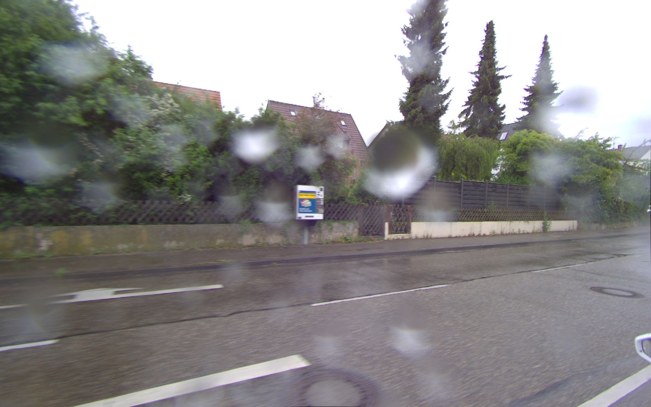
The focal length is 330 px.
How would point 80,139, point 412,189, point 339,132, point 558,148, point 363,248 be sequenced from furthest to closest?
1. point 558,148
2. point 412,189
3. point 339,132
4. point 363,248
5. point 80,139

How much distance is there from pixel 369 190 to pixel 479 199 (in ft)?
19.8

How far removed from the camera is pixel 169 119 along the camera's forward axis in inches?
349

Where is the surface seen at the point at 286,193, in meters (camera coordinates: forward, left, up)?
(12.19, 1.50, 0.42)

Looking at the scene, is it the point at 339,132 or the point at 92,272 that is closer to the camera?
the point at 92,272

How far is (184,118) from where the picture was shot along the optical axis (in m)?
8.91

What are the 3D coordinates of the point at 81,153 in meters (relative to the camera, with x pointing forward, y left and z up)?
(8.19, 6.06, 1.24)

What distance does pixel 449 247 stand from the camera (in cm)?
1134

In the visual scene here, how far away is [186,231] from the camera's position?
355 inches

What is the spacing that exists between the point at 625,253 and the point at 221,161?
1315 cm

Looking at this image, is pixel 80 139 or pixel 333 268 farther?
pixel 333 268

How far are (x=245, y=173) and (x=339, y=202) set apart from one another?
3.29 m

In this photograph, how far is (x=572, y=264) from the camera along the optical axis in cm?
876

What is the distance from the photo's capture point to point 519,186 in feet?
60.2

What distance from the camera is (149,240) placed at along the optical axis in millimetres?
8586

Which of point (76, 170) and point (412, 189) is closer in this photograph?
point (76, 170)

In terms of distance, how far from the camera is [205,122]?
938 centimetres

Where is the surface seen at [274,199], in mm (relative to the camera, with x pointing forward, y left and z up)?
(11235, 1802, 207)

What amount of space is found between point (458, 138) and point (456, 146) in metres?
0.76

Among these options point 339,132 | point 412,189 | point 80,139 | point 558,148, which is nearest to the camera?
point 80,139

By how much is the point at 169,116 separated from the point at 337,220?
5.93 m

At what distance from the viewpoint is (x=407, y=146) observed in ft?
56.2

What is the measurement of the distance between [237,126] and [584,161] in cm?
1951
